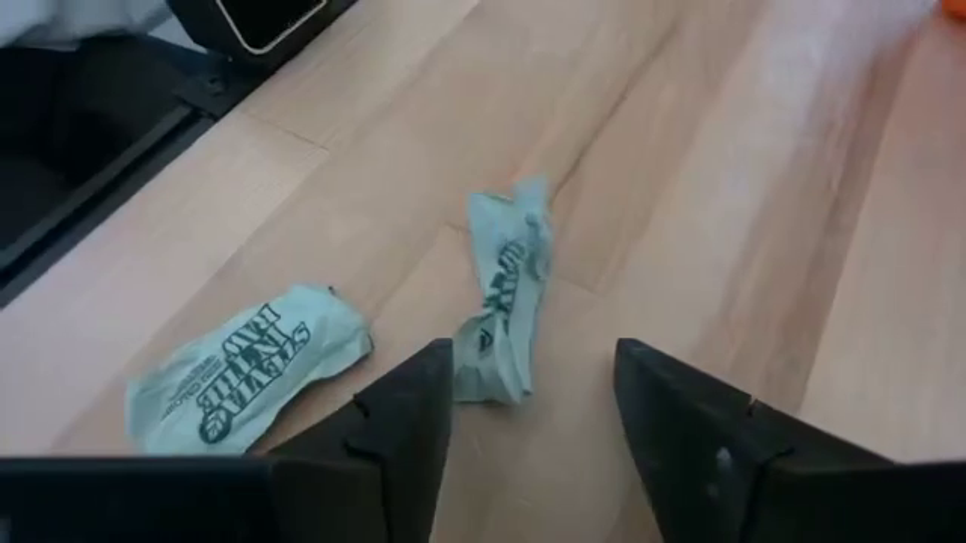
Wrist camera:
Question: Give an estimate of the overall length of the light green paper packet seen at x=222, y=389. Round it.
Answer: Probably 5cm.

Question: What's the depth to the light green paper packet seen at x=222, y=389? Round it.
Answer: The camera is 11cm from the light green paper packet seen at x=222, y=389.

